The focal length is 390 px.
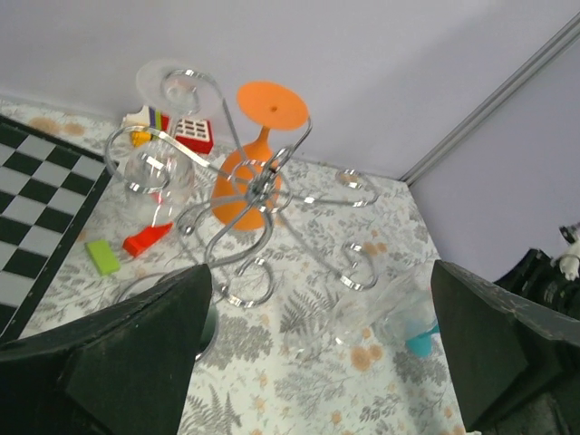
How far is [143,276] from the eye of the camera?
0.590m

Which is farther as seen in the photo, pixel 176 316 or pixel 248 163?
pixel 248 163

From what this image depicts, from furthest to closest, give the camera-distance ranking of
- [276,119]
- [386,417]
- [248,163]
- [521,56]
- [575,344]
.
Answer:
[521,56], [386,417], [276,119], [248,163], [575,344]

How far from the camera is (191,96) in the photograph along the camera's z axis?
34.5 centimetres

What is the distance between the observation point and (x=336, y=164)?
1.009 meters

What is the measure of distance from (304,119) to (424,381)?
586 mm

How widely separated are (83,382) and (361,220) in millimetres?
864

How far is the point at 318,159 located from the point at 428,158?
326mm

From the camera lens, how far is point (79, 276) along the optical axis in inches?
21.59

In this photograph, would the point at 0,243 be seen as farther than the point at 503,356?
Yes

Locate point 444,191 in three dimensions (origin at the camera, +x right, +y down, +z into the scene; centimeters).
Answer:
(42.3, -7.1, 102.8)

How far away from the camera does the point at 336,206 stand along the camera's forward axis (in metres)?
0.901

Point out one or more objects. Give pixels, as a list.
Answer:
- wine glass rack [261, 188]
- orange wine glass [230, 214]

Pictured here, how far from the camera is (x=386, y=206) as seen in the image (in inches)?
39.35

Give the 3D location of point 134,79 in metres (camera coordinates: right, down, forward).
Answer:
(-0.261, -0.234, 0.687)

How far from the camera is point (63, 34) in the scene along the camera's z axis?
0.604 metres

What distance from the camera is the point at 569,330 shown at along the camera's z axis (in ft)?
0.244

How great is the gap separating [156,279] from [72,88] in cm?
35.7
